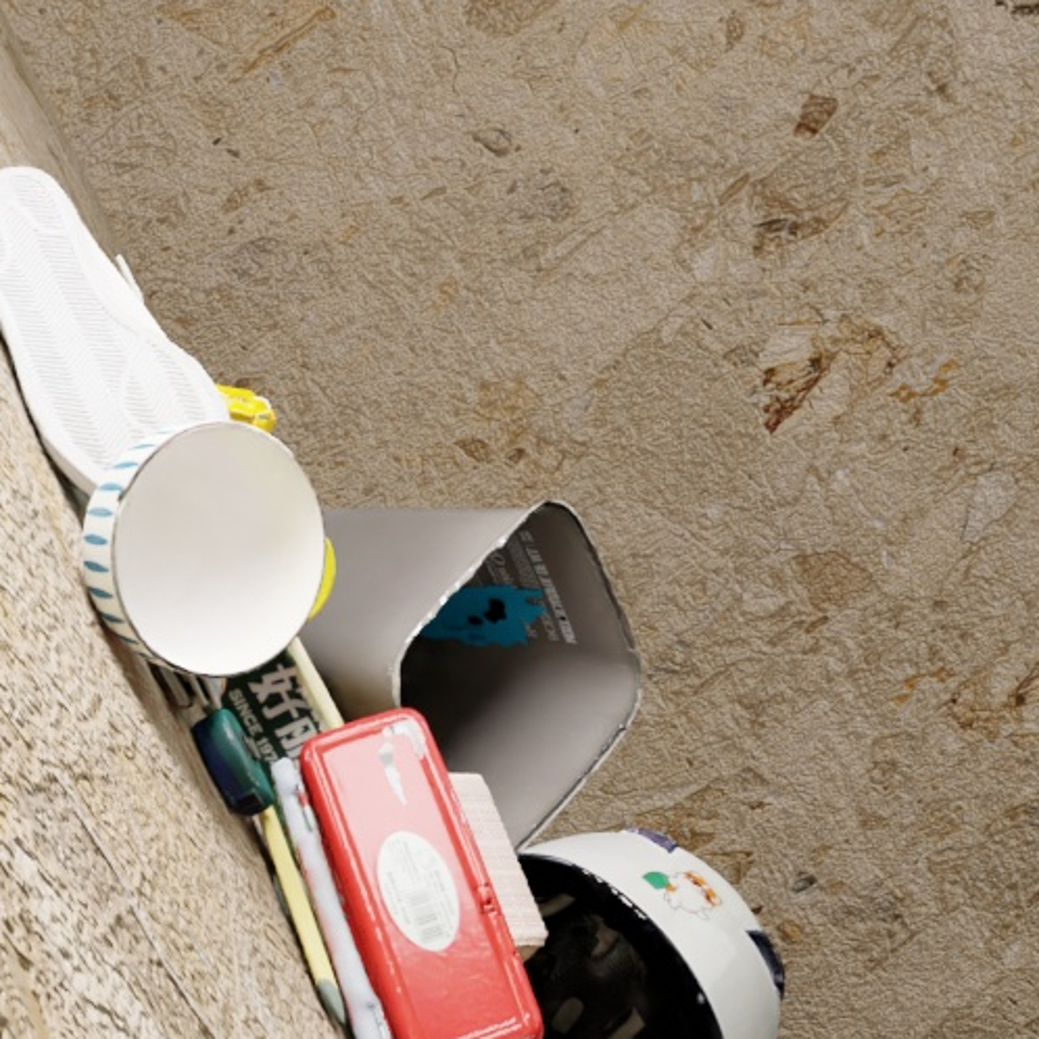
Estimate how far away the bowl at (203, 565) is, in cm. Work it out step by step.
Edges: (208, 422), (208, 677)
Actual span: about 11.8 cm
Span in the image = 677 - 422 = 255 px
Focal length: about 1910 px
Distance = focal length * actual span / span in the image = 1910 * 11.8 / 255 = 88.4 cm
